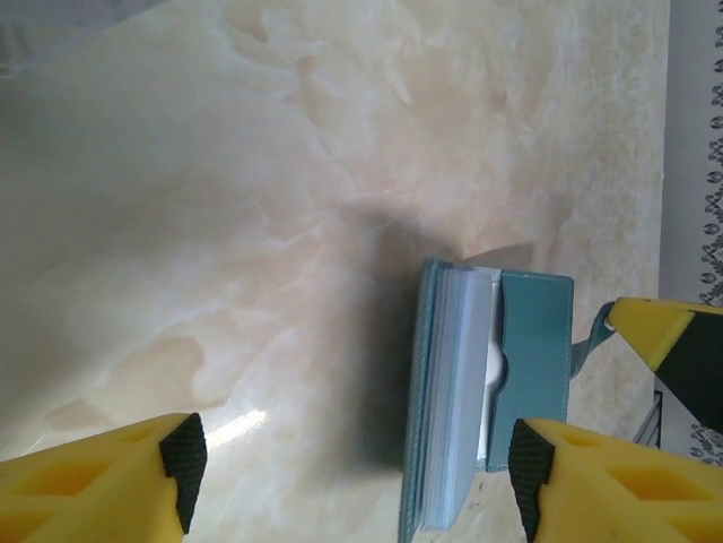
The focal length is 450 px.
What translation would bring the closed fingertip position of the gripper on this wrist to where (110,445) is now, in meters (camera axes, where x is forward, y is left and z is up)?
(-0.019, 0.042, 0.006)

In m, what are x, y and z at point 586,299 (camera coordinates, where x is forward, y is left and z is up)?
(0.356, -0.188, -0.019)

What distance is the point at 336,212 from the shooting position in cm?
16.0

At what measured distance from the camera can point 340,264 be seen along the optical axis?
6.45 inches

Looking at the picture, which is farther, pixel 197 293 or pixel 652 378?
pixel 652 378

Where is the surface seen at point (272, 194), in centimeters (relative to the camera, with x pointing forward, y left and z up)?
(14.1, 2.6, 2.6)

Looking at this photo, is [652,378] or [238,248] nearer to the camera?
[238,248]

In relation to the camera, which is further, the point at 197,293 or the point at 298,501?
the point at 298,501

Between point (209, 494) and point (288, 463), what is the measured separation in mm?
29

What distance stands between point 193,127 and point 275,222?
37 millimetres

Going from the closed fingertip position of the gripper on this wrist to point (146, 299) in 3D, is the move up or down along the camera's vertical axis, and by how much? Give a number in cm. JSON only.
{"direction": "up", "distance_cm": 2.8}

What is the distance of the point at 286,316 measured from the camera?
149 mm

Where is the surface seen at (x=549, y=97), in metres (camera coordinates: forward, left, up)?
(0.279, -0.124, 0.112)

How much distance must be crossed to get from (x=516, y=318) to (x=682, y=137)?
1.470 feet

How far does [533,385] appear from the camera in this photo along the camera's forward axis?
9.12 inches

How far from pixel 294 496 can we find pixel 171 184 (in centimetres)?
11.3

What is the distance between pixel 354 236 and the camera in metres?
0.168

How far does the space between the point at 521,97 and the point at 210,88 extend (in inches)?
7.60

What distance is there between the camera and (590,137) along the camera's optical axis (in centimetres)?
33.3

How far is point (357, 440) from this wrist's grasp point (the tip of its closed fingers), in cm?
9.0

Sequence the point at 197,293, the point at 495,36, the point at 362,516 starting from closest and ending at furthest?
the point at 197,293, the point at 362,516, the point at 495,36

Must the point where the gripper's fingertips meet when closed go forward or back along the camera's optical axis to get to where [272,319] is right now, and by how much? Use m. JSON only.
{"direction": "forward", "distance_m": 0.051}

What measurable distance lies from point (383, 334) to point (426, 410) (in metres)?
0.034

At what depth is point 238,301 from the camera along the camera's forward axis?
0.445ft

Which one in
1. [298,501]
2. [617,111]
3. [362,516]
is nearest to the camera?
[298,501]

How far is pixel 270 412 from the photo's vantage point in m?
0.147

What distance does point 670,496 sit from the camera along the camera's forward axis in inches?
2.65
